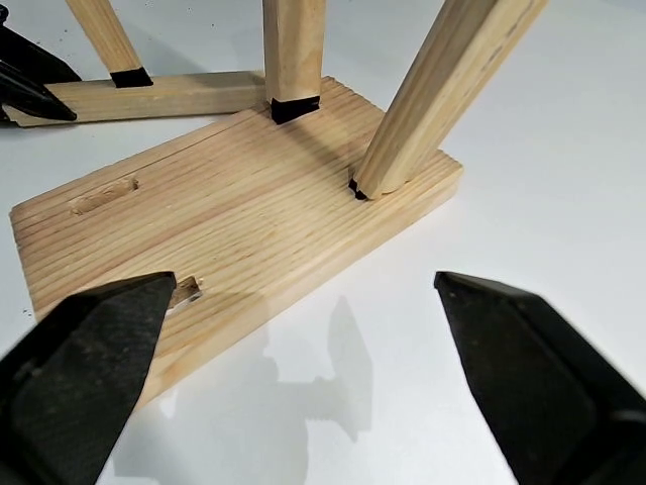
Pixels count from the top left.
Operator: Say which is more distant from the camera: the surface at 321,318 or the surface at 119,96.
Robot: the surface at 119,96
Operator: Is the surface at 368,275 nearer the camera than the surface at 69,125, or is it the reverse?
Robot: the surface at 368,275
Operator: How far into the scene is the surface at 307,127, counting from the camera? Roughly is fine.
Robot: 204 mm
